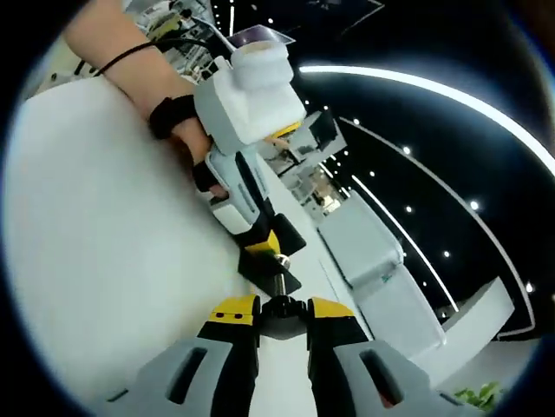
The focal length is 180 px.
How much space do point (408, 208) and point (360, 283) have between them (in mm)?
4159

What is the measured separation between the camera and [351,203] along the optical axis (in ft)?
2.885

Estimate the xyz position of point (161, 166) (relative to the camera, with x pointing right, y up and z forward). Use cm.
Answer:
(-10.3, 3.6, 12.4)

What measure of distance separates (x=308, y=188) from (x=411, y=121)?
2.334m

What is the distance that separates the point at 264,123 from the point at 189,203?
0.285 feet

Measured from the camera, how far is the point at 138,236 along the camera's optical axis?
74 mm

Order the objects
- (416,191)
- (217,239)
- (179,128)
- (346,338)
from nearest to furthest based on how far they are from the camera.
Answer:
(346,338), (179,128), (217,239), (416,191)

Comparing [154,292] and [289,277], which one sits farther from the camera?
[289,277]

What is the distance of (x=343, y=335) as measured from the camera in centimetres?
6.1

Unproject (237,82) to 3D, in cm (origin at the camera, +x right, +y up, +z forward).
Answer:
(-3.0, 8.1, 9.2)

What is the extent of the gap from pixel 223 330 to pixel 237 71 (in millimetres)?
142

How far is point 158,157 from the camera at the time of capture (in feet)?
0.404

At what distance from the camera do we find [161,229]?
94mm

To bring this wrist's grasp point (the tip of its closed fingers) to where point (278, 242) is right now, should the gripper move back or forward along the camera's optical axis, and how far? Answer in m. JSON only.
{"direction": "forward", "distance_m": 0.061}

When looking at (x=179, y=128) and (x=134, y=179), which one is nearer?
(x=134, y=179)

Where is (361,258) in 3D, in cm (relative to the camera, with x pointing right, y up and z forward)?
(32.6, -20.9, 71.8)

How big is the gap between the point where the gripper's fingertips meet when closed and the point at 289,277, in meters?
0.027

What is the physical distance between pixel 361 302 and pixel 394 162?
4020 millimetres

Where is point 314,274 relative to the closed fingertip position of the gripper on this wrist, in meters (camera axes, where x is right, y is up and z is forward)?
(0.049, -0.079, 0.230)

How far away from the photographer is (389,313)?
1.721ft

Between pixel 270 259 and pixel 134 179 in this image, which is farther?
pixel 270 259

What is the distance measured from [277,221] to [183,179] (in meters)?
0.100

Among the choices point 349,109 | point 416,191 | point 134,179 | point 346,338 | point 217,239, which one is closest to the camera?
point 346,338

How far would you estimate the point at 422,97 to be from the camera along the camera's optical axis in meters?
1.731

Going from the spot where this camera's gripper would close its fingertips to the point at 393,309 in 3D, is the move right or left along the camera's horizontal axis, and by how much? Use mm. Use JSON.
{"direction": "right", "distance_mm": 394}

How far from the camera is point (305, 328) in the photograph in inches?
3.87

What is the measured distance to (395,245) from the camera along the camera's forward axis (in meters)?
0.639
